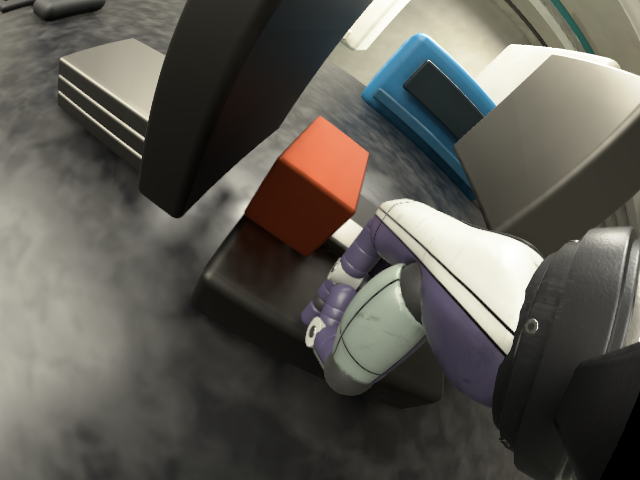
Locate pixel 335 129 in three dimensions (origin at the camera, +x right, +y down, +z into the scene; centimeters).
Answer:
(1.4, -9.8, 22.3)

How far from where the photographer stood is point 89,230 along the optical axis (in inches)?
6.42

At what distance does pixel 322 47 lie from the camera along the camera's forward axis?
170 mm

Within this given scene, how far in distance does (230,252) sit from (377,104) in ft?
2.75

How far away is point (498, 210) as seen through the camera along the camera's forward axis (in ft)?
0.42

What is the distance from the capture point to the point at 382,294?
82 millimetres

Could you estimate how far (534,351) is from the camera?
0.117ft

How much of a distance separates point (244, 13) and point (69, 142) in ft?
0.85

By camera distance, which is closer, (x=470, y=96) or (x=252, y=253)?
(x=252, y=253)

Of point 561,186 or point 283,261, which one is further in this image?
point 283,261

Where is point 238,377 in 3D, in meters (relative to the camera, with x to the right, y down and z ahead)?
(-0.062, 0.105, 0.180)

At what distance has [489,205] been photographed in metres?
0.14

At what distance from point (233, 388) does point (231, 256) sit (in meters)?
0.10

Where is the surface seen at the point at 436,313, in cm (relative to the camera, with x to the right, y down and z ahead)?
(3.0, 1.9, 6.3)

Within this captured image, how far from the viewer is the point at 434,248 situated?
75 millimetres

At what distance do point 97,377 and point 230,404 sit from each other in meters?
0.10

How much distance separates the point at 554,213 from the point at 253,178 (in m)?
0.30

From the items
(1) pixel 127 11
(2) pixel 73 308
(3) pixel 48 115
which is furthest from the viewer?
(1) pixel 127 11

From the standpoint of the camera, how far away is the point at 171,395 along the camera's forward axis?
0.472ft

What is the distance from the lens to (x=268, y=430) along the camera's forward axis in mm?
167

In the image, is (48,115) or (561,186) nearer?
(561,186)

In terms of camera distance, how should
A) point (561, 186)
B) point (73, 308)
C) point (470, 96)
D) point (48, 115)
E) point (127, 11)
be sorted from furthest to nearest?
point (470, 96) > point (127, 11) > point (48, 115) > point (73, 308) > point (561, 186)

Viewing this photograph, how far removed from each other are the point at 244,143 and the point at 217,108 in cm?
8.7
